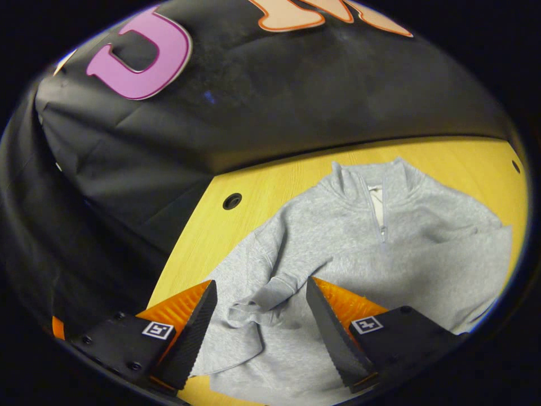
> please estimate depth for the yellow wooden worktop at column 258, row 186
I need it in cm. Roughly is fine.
44
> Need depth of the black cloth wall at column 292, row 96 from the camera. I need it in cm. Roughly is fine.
30
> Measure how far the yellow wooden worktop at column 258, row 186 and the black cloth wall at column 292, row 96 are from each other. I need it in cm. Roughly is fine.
25
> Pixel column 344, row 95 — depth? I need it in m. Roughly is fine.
0.28
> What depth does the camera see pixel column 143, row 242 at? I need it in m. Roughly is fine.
0.57
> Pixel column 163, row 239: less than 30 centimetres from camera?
No
